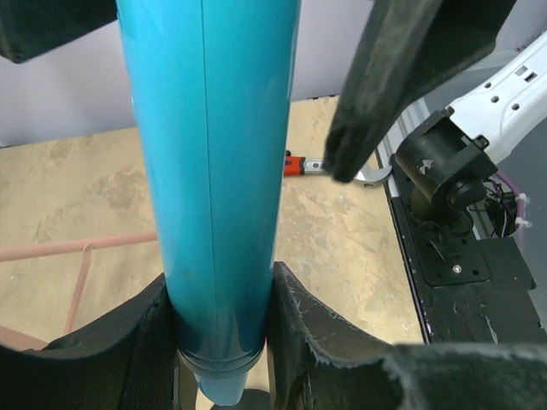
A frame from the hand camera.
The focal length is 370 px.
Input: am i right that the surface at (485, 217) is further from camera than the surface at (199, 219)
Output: yes
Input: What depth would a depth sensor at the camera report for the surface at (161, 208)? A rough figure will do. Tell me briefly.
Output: About 3 inches from the camera.
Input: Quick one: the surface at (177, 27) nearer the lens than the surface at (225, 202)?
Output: yes
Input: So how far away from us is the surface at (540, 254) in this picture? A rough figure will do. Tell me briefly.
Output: 17 inches, roughly.
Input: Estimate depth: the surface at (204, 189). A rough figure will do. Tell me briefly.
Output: It's 3 inches away.
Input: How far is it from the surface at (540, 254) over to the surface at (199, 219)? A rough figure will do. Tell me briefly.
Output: Roughly 19 inches.
